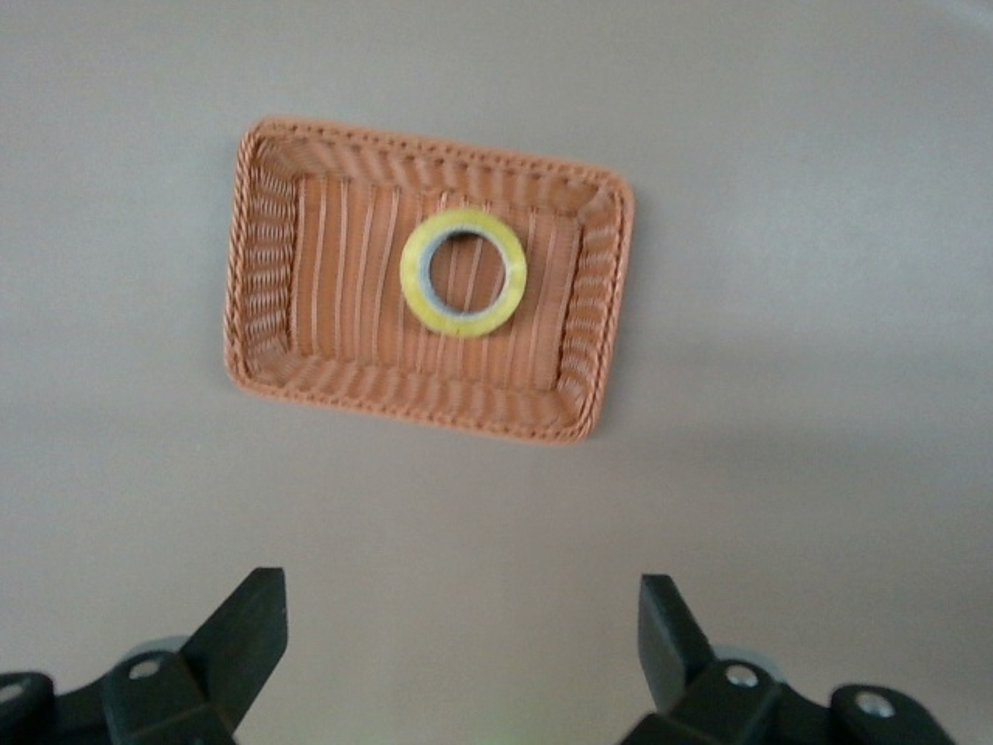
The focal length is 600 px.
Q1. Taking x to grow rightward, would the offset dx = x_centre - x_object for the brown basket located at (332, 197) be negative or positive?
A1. positive

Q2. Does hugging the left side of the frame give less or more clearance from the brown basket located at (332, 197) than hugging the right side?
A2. less

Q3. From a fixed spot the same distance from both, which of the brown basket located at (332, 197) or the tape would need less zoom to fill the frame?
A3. the brown basket

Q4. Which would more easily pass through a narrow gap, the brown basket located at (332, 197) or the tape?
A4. the tape

